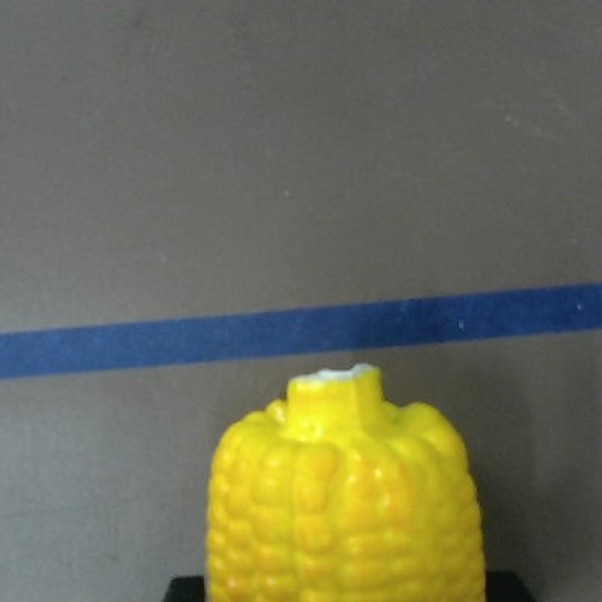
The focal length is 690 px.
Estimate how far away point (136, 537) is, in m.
0.157
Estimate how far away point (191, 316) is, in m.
0.150
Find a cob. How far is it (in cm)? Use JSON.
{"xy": [341, 550], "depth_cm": 11.2}
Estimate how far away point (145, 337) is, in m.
0.151
